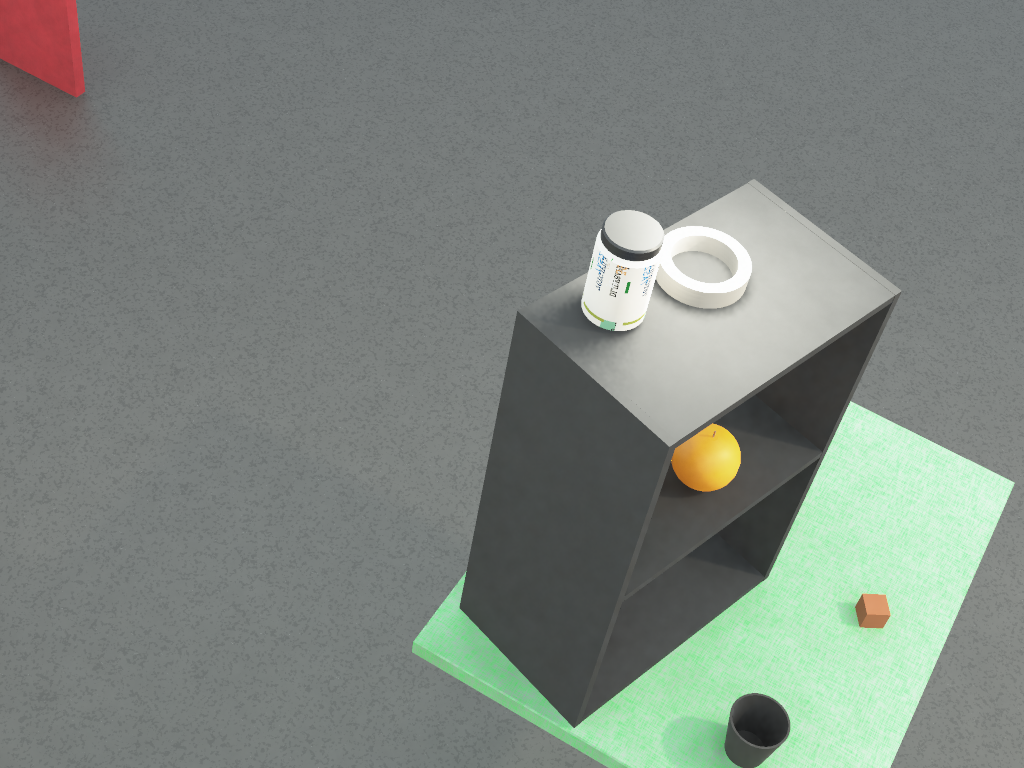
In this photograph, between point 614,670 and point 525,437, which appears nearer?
point 525,437

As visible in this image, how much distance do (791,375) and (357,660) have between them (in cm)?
140.6

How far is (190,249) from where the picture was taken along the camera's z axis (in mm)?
3655

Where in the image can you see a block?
(872, 611)

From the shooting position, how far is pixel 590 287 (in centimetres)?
153.8

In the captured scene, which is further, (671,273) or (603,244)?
(671,273)

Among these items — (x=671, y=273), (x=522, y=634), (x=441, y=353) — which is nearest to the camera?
(x=671, y=273)

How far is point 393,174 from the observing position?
394.3 cm

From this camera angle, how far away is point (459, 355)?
3.54 metres

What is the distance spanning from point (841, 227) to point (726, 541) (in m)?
2.13

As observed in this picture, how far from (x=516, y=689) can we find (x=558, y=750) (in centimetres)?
101.4

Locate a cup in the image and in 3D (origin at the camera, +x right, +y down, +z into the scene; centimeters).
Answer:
(755,729), at (31.7, 45.0, 191.7)

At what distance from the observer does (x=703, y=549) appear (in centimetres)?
210.0

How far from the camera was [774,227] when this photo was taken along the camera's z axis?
67.36 inches

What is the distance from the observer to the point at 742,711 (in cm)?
189.4

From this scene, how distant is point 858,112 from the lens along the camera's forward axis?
173.58 inches

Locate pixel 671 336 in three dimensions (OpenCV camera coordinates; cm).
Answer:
(17.0, -5.1, 157.0)

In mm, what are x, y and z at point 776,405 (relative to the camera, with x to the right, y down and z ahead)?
(341, 28, 1899)

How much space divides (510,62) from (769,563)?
2.60m
